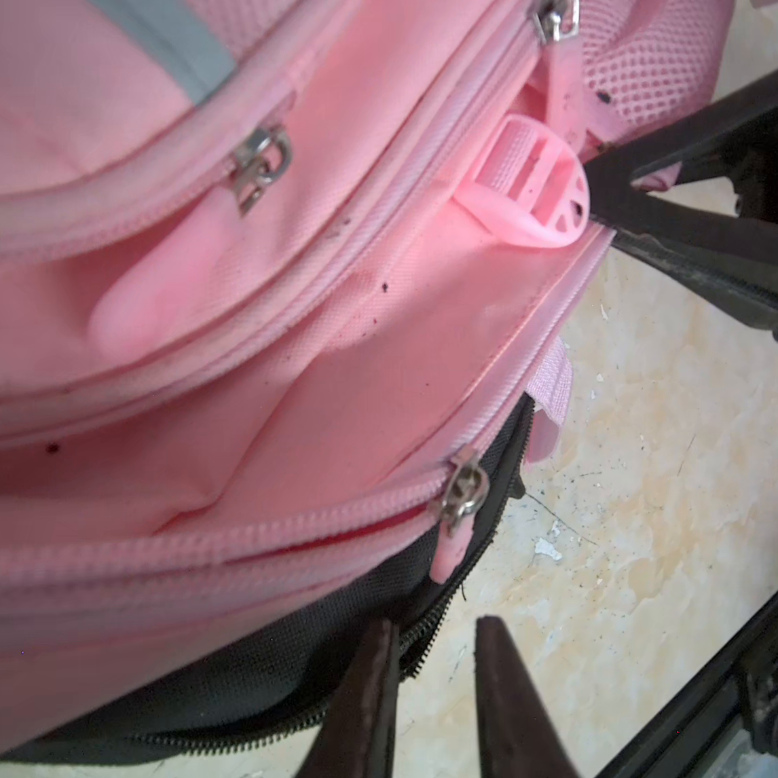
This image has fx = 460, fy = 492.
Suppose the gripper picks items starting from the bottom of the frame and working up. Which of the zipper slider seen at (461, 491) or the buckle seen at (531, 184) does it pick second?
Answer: the buckle
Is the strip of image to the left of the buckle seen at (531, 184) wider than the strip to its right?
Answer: yes
